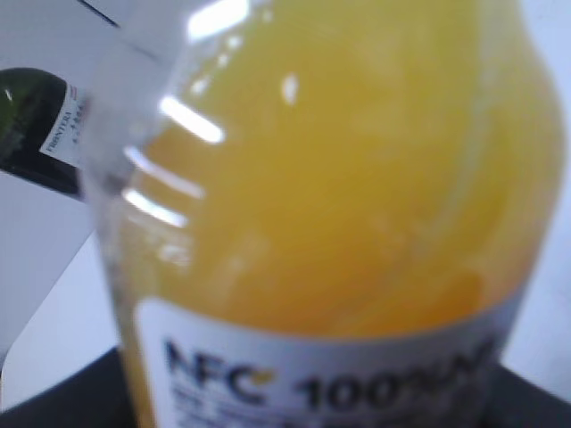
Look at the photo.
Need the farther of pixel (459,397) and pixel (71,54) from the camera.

pixel (71,54)

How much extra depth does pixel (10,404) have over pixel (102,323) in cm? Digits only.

5.9

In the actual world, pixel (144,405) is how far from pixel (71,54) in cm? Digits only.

39.0

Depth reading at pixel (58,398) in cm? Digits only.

6.8

